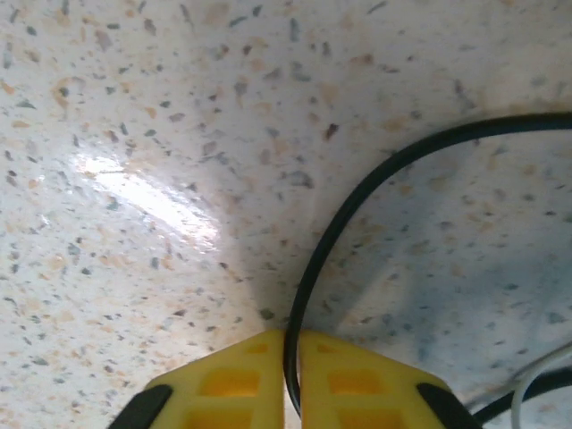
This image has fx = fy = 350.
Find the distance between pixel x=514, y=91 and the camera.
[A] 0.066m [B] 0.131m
[A] 0.066m

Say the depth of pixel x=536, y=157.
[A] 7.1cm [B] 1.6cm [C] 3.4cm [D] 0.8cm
[A] 7.1cm

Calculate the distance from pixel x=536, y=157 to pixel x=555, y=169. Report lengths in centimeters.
0.5cm

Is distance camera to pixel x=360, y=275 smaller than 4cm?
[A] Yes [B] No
[B] No

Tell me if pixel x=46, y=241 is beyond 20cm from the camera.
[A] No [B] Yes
[A] No

